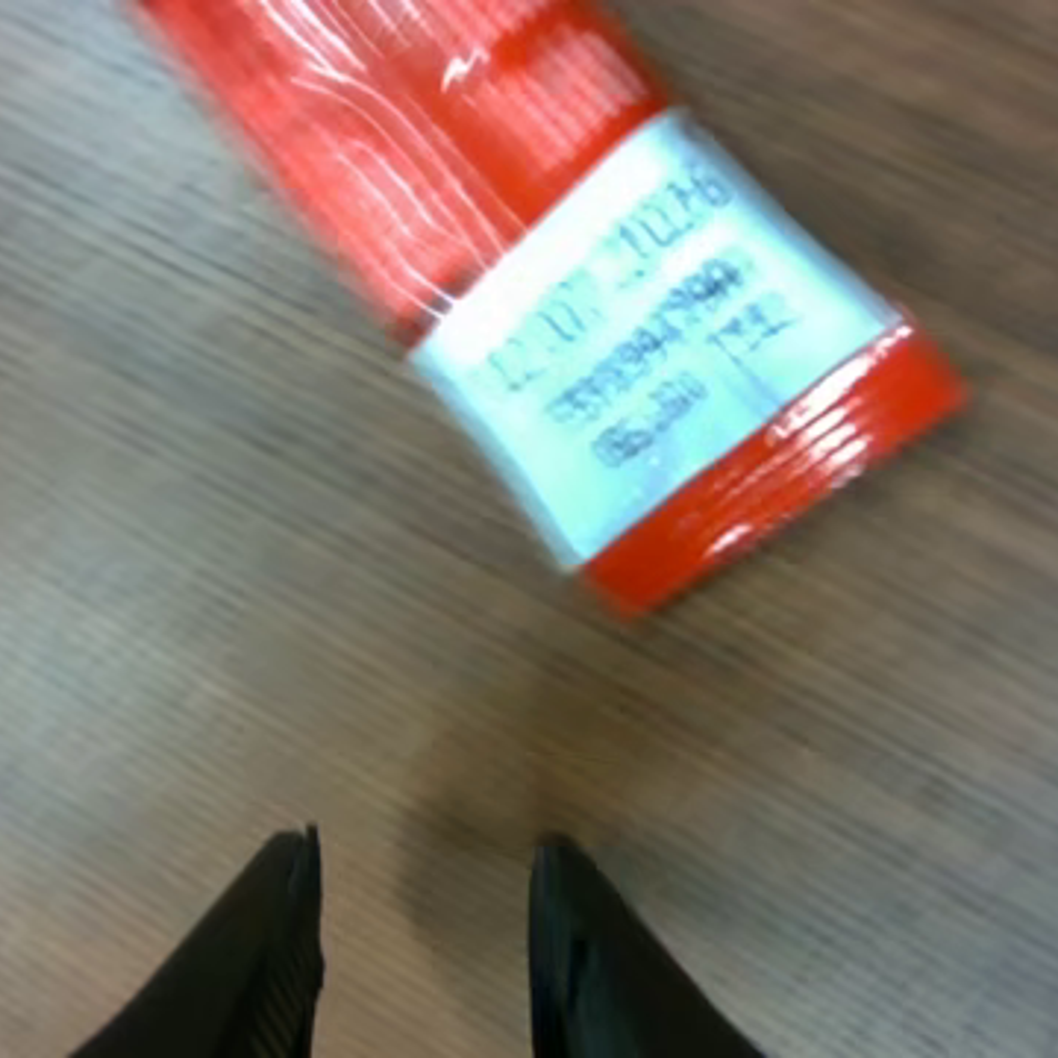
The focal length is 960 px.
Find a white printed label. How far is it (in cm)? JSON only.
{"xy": [645, 351], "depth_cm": 7.9}
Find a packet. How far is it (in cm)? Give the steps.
Location: (462, 148)
Opposite edges: (392, 320), (676, 106)
Size in pixels = sqrt((676 - 392)**2 + (320 - 106)**2) = 356 px
Actual size ~ 3.0 cm
Distance = focal length * actual size / size in pixels = 960 * 3.0 / 356 = 8.1 cm
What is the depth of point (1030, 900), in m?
0.09
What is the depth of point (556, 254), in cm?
8.0
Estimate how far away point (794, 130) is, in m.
0.08
